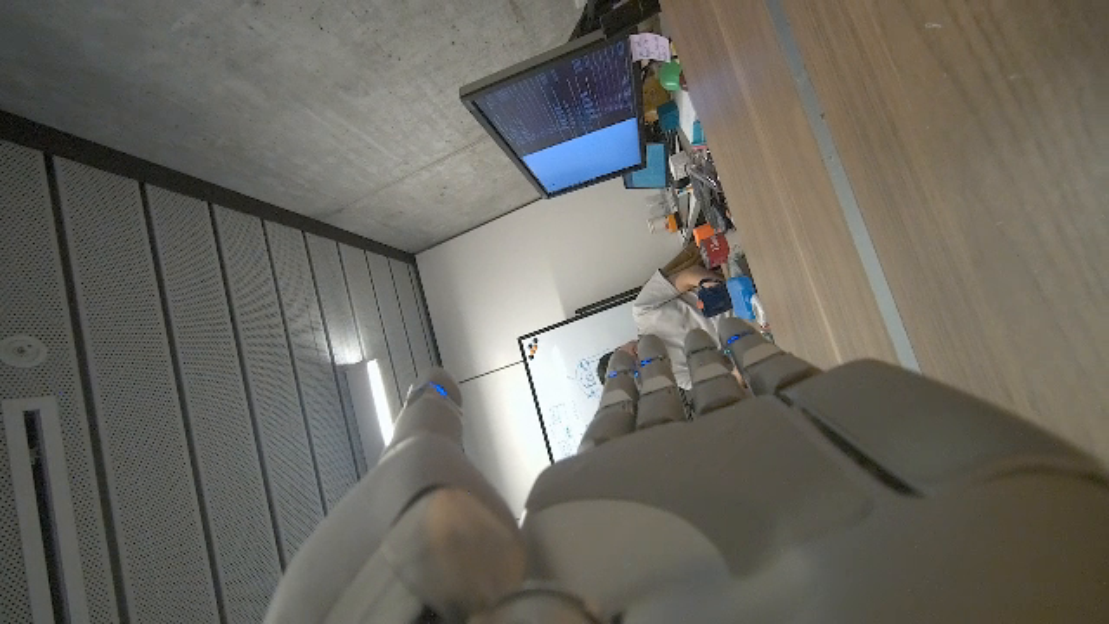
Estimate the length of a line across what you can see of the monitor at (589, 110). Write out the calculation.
Real size ≈ 35.8 cm
Opposite edges: (499, 143), (639, 92)
Size in the image = √((639 − 499)² + (143 − 92)²) = 149 px
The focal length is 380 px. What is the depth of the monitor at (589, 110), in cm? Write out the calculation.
Depth = focal length × real size ÷ size in the image = 380 × 35.8 ÷ 149 = 91.3 cm
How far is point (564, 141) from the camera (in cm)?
105.3
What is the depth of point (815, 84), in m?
0.254
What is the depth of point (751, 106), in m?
0.357
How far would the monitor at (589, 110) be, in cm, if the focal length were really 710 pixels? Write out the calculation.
Depth = focal length × real size ÷ size in the image = 710 × 35.8 ÷ 149 = 170.6 cm
